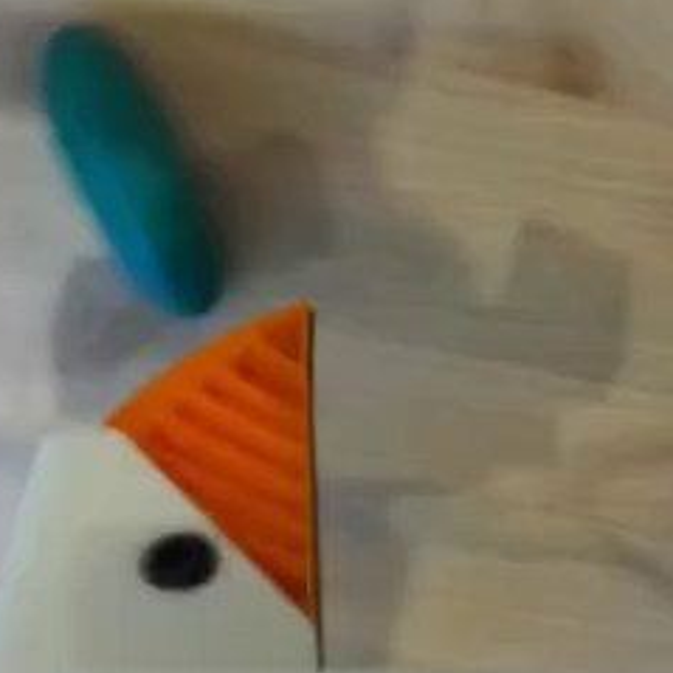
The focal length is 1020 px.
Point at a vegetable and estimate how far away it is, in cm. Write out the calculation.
Position in the image: (122, 167)
Edge pixels: (60, 28), (201, 310)
Size in pixels = √((201 - 60)² + (310 - 28)²) = 315 px
Real size ≈ 8.8 cm
Distance from the camera = focal length × real size / size in pixels = 1020 × 8.8 / 315 = 28.5 cm
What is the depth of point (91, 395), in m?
0.319
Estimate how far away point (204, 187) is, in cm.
31.6
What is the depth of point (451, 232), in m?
0.333
